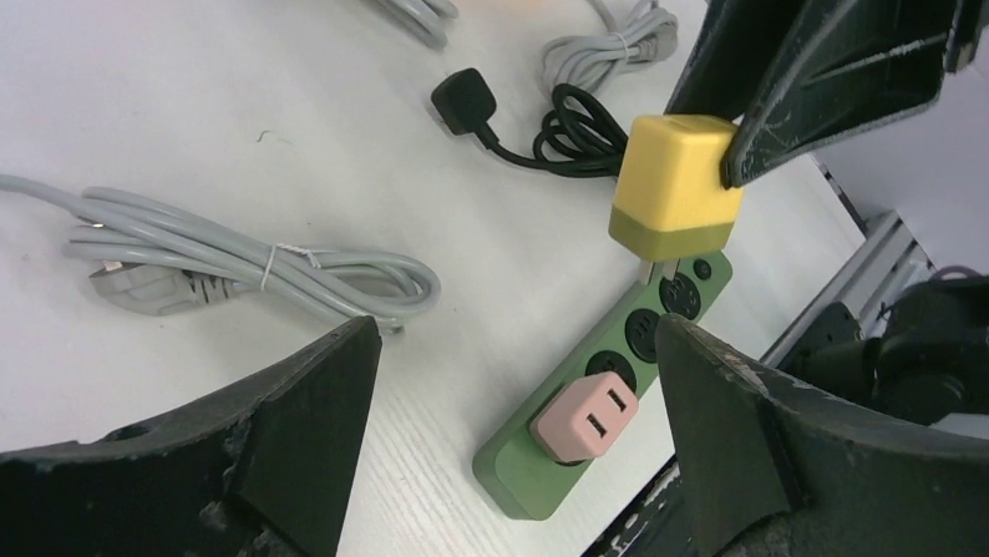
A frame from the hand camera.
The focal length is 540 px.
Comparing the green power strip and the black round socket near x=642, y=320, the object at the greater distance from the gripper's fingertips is the black round socket.
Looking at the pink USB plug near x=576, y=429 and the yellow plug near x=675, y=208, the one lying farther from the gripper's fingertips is the pink USB plug.
